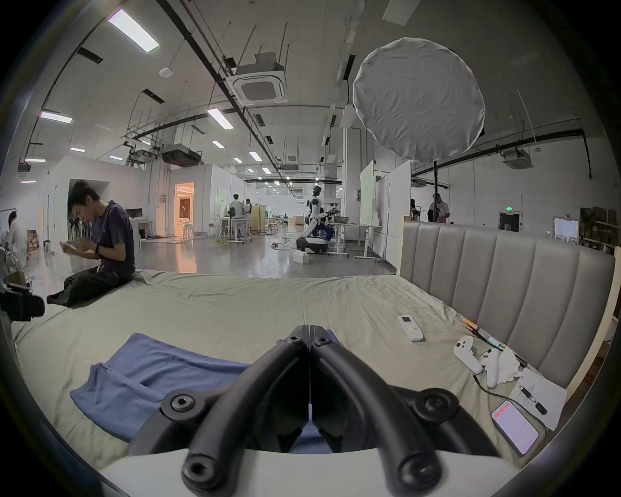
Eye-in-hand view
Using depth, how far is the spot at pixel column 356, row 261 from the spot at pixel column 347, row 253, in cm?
60.6 centimeters
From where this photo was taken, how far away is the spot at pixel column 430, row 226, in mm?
783 millimeters
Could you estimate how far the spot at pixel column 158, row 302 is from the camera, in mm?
586 millimeters
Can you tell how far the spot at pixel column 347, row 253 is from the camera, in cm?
415.0 centimeters
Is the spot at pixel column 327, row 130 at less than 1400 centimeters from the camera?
yes
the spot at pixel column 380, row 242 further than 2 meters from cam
yes
